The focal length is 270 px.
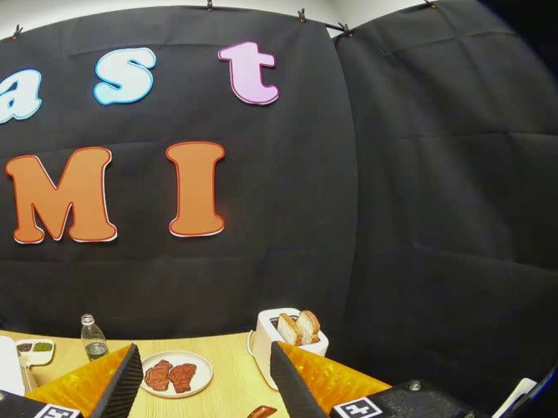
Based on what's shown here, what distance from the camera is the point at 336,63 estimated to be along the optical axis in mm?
886

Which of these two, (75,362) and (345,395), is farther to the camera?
(75,362)

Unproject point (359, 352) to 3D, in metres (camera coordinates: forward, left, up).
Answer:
(0.815, -0.332, -0.559)

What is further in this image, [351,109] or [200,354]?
[351,109]

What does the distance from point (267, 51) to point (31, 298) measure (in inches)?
49.15

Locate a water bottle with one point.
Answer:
[93,338]

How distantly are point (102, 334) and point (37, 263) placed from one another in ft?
1.238

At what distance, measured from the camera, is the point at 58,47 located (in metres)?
0.497

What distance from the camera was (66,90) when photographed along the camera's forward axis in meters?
0.539

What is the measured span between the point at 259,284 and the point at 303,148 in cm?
51.2

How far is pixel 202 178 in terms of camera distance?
0.731 metres

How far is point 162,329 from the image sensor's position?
0.729 meters

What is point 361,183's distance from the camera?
913 millimetres

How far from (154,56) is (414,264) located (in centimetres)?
104.0

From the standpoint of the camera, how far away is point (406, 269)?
0.740 metres

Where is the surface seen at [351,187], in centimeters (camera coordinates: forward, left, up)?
(92.0, -25.7, 8.7)

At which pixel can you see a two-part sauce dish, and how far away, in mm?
(33, 350), 430 mm

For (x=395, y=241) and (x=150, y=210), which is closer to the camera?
(x=150, y=210)

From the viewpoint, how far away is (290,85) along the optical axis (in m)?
0.814
